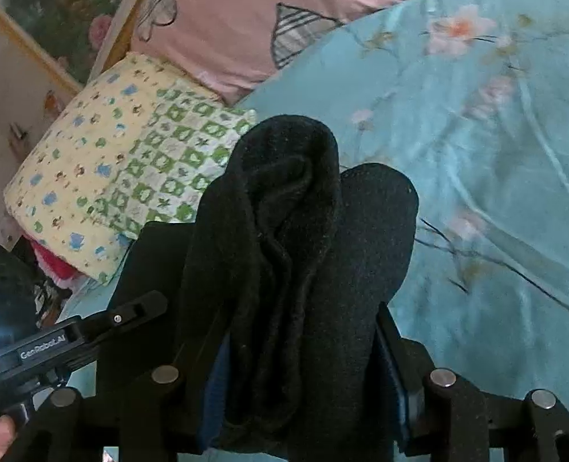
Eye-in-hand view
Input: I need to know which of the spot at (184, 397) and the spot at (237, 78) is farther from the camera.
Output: the spot at (237, 78)
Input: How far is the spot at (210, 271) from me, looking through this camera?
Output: 12.3 cm
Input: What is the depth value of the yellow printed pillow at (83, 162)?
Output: 67.7 cm
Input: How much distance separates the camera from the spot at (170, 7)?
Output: 60.6 cm
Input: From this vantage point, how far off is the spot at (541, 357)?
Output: 12.3 cm
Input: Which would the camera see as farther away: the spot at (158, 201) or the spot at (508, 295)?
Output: the spot at (158, 201)
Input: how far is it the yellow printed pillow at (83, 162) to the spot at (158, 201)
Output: 23.2 cm
